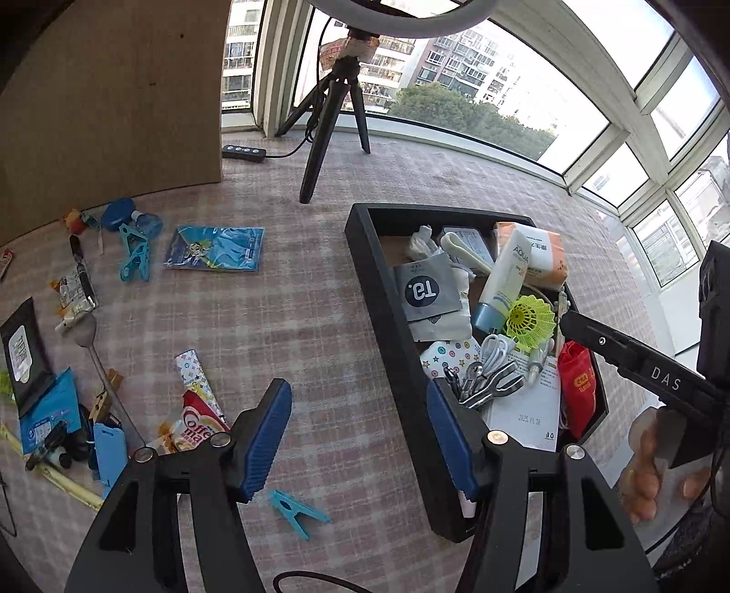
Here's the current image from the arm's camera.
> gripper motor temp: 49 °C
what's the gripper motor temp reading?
49 °C
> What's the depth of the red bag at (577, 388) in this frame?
It's 26.2 centimeters away.
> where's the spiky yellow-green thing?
It's in the black tray, next to the white tube.
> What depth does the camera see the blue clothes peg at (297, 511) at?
Close to 18.3 centimeters.
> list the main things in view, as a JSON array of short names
["black tray", "tripod", "brown panel", "blue clips", "spoon", "blue packet", "white tube", "spiky yellow-green object", "tissue pack", "red pouch", "white cable", "power strip", "gripper jaws", "windows"]
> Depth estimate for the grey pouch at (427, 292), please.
That's 29.0 centimeters.
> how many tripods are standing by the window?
There is one tripod.
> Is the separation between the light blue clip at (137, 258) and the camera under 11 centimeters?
no
